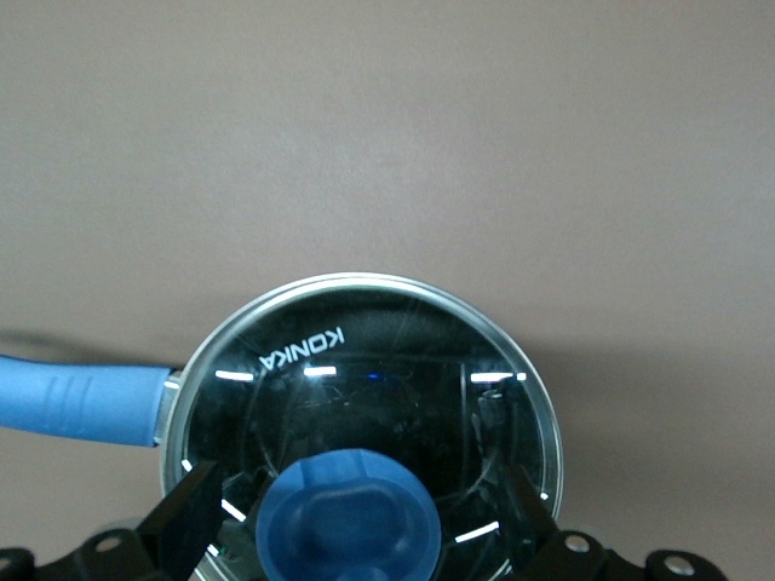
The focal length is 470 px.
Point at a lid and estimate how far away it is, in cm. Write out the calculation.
Pixel: (380, 363)
Edge pixels: (170, 427), (556, 427)
Size in pixels = 556 - 170 = 386 px
Actual size ~ 16.5 cm
Depth = focal length * actual size / size in pixels = 470 * 16.5 / 386 = 20.1 cm
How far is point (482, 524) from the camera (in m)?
0.195
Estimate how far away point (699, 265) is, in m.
0.267
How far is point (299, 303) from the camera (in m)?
0.190
